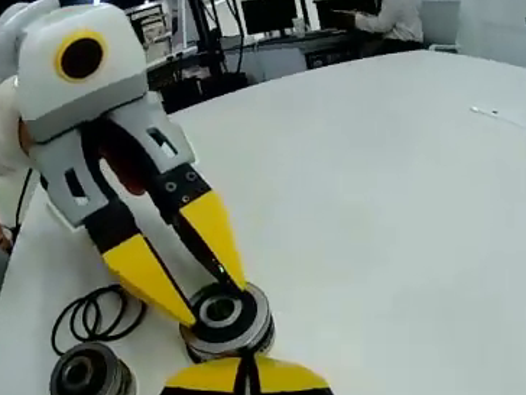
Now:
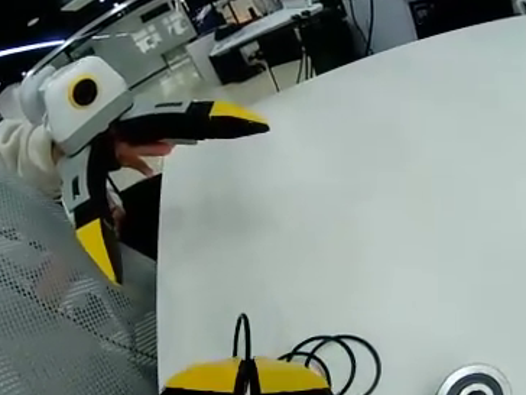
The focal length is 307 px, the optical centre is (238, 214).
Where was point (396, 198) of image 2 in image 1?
hidden
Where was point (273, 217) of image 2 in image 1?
hidden
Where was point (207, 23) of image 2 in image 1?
hidden
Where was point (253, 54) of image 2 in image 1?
hidden
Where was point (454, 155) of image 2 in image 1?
[265, 152]
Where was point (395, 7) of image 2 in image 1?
[290, 58]
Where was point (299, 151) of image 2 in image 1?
hidden
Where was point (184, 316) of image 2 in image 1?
[17, 286]
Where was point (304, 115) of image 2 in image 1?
hidden
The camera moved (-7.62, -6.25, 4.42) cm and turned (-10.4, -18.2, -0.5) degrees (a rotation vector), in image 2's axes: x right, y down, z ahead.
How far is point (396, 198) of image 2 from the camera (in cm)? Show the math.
Match in image 1: hidden, so can't triangulate
Depth by eye ≈ 22.4 cm
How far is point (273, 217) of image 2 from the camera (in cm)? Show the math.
Match in image 1: hidden, so can't triangulate
Depth by eye ≈ 27.4 cm
